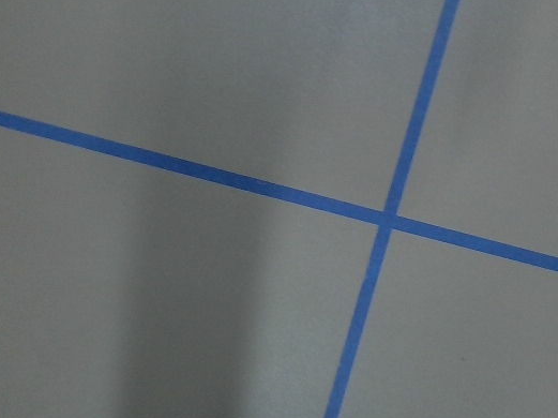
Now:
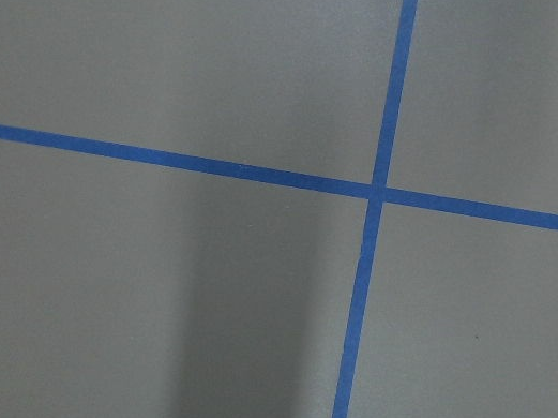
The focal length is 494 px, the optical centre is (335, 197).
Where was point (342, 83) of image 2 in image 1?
[366, 111]
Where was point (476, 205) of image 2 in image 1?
[476, 240]
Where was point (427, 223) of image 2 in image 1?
[431, 252]
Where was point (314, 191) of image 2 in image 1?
[328, 213]
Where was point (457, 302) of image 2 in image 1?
[449, 326]
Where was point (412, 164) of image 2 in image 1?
[423, 197]
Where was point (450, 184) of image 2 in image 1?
[455, 219]
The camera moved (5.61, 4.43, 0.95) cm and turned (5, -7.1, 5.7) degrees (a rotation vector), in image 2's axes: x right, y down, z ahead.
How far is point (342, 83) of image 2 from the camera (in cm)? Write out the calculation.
Match in image 1: (366, 111)
Lens distortion: small
Corrected for the turn = (366, 111) rotated by (-5, 7.1, -5.7) degrees = (421, 148)
Parallax in x = 421 − 342 = 79 px
Pixels from centre = 421 − 335 = 86 px
Depth = (focal length × move right − pixels from centre × move ahead) / parallax = (494 × 5.61 − 86 × 0.95) / 79 = (2771.34 − 81.7) / 79 = 2689.64 / 79 = 34.0 cm
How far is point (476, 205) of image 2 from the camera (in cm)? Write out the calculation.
Match in image 1: (476, 240)
Lens distortion: small
Corrected for the turn = (476, 240) rotated by (-5, 7.1, -5.7) degrees = (553, 269)
Parallax in x = 553 − 476 = 77 px
Pixels from centre = 553 − 335 = 218 px
Depth = (focal length × move right − pixels from centre × move ahead) / parallax = (494 × 5.61 − 218 × 0.95) / 77 = (2771.34 − 207.1) / 77 = 2564.24 / 77 = 33.3 cm
